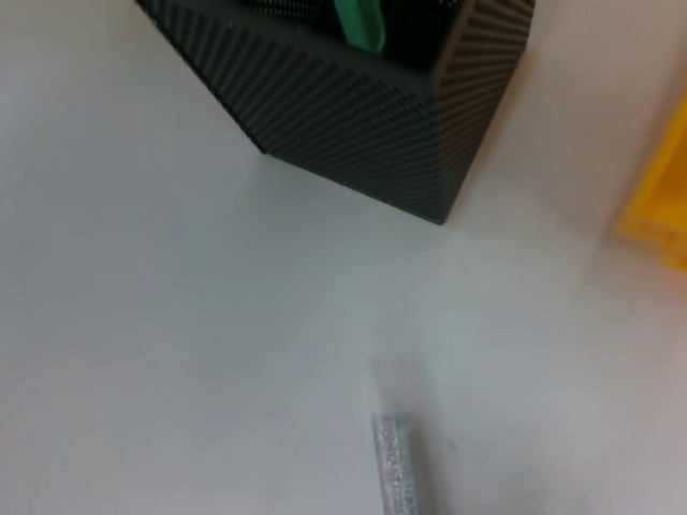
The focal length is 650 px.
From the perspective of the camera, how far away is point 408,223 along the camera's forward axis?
0.219 m

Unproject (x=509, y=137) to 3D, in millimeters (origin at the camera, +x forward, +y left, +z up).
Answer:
(219, -53, 41)

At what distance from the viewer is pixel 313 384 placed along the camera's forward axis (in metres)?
0.212

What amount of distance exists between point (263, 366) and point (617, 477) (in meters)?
0.113

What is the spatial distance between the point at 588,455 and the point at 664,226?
80mm

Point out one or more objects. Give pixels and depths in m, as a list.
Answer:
- trash can (660,205): 0.145 m
- pen holder (354,97): 0.137 m

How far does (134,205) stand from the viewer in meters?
0.235

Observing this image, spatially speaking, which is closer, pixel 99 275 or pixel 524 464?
pixel 524 464

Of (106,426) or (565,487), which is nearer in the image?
(565,487)

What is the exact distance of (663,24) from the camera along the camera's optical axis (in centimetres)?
21.9

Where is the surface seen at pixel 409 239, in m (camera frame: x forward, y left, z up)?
(0.217, -0.020, 0.006)

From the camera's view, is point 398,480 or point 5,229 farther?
point 5,229

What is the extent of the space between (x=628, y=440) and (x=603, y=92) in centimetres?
11.1

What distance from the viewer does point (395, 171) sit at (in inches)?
6.99

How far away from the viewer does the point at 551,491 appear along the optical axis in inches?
7.65

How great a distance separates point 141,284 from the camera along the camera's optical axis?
0.749 ft

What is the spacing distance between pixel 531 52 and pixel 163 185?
13.7 centimetres

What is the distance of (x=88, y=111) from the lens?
24.7cm
